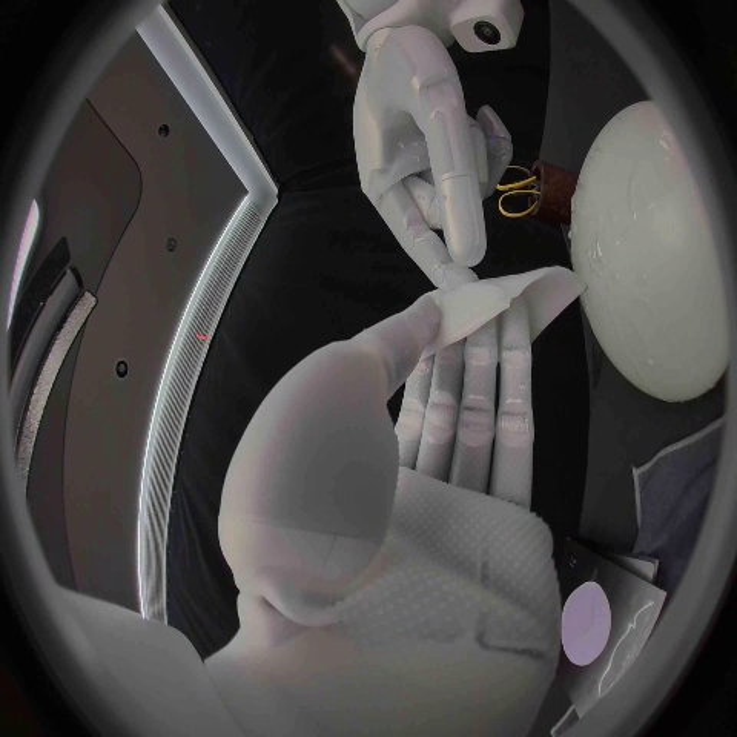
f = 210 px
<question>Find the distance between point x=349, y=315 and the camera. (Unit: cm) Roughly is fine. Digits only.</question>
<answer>78</answer>
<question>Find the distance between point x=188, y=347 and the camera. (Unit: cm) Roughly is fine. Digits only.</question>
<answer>103</answer>
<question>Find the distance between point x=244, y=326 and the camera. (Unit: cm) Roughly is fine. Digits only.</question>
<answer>102</answer>
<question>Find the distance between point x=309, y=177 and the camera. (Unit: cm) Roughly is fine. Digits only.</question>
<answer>113</answer>
